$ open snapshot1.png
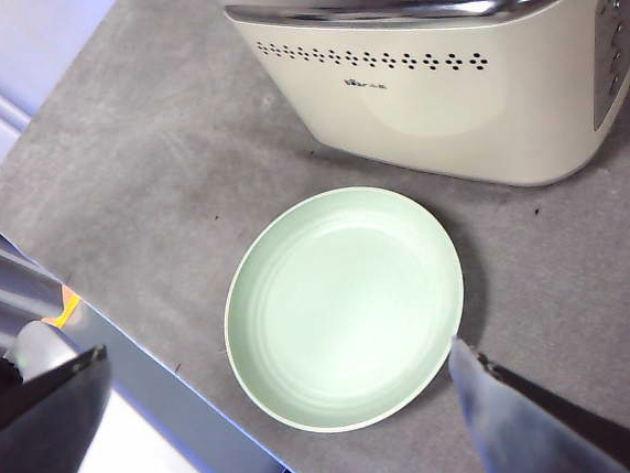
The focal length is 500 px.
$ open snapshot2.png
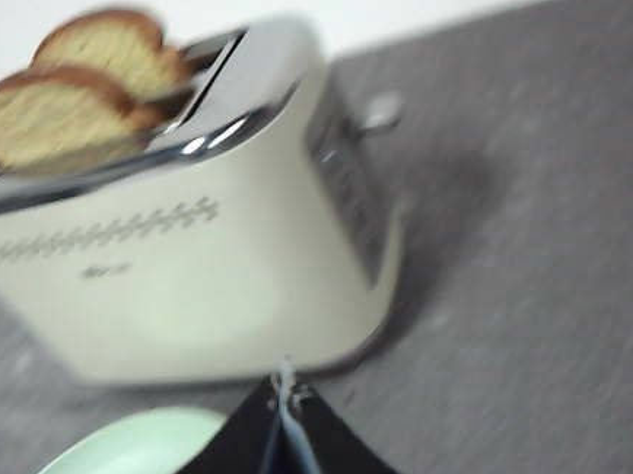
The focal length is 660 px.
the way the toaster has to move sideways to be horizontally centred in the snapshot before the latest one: left.
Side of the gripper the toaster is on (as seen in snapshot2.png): left
